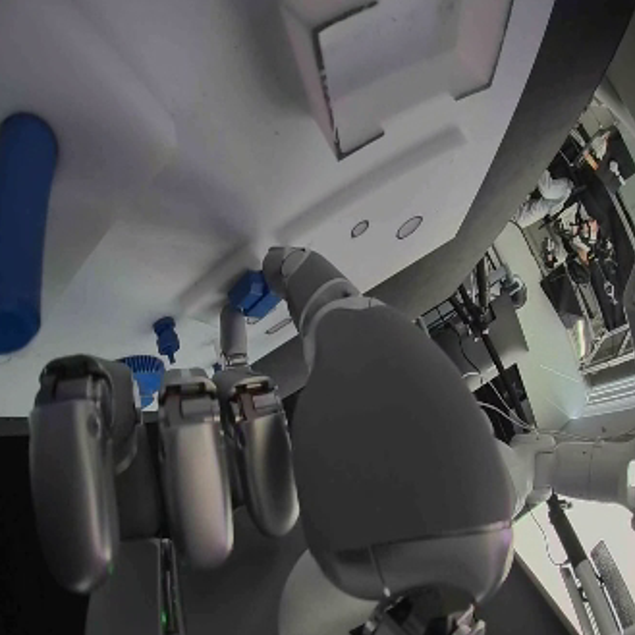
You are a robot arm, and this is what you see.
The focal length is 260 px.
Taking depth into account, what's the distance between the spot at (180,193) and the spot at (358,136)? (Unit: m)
About 0.065 m

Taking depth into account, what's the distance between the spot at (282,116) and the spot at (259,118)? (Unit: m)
About 0.009 m

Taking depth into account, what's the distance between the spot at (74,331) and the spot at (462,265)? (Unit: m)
About 0.540 m

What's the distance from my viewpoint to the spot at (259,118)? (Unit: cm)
About 7.8 cm

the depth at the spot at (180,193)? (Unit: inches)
About 3.3 in

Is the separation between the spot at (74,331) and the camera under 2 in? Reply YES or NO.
NO

